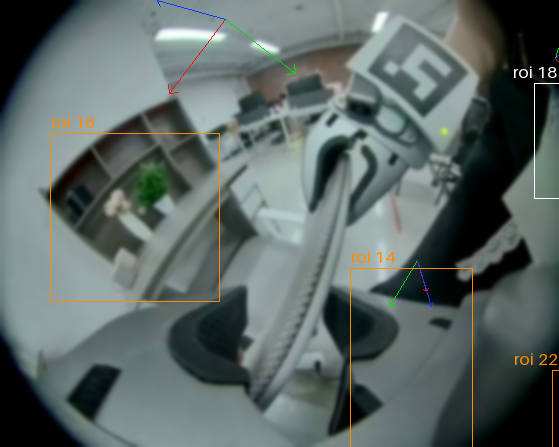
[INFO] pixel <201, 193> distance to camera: 0.614 m
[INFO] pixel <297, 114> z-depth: 1.923 m
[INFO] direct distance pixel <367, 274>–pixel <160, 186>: 1.266 m
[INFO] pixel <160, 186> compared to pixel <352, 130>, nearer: Pixel <352, 130>
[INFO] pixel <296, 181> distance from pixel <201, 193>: 1.344 m
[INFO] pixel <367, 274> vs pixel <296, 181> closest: Pixel <367, 274>
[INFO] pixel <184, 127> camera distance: 0.633 m
